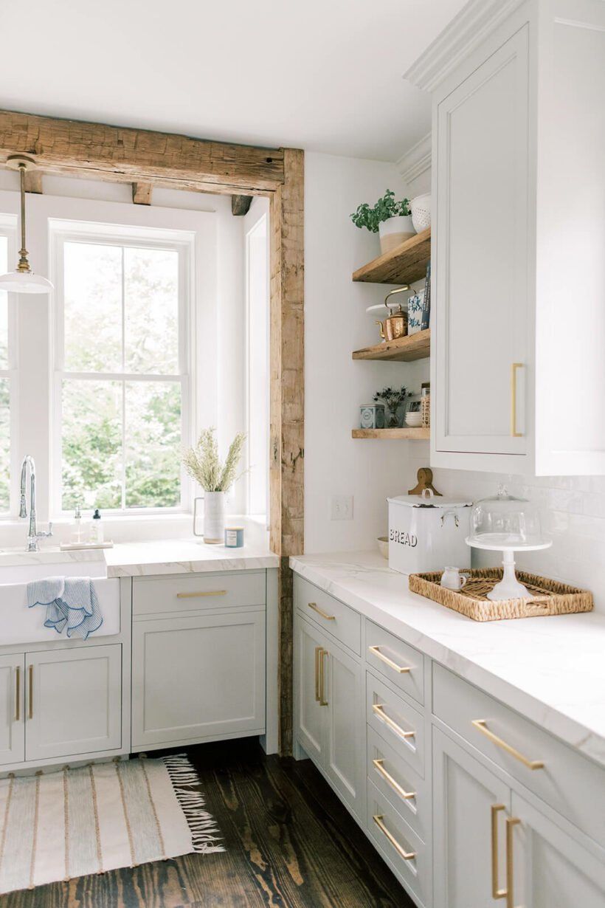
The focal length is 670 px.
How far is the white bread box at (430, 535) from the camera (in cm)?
234.8
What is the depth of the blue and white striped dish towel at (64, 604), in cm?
256.8
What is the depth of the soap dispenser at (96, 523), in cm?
315.4
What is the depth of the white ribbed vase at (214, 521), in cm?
320.3
